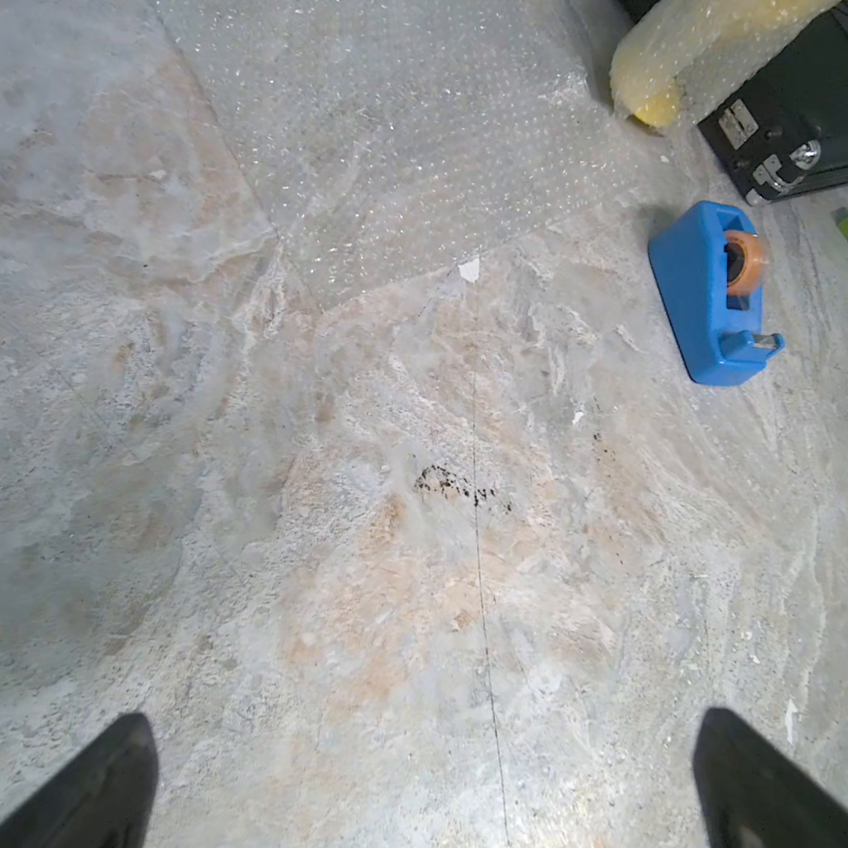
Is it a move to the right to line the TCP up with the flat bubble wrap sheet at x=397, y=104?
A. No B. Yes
A. No
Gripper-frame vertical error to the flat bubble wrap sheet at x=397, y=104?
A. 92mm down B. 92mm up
B. 92mm up
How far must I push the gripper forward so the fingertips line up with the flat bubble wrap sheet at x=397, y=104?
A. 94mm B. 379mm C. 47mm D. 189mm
B. 379mm
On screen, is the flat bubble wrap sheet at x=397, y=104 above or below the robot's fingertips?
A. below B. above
B. above
